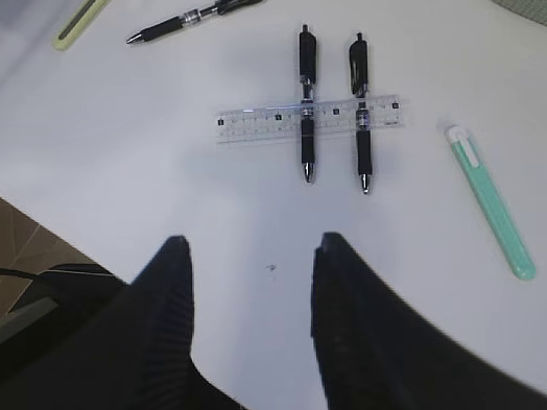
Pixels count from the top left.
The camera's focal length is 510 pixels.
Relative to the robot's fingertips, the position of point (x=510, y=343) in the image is lower.
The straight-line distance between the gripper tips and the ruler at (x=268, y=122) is 13.0 in.
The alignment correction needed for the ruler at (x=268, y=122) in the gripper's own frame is 0.9 in to the right and 3.8 in down.
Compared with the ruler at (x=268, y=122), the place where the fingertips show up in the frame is lower.
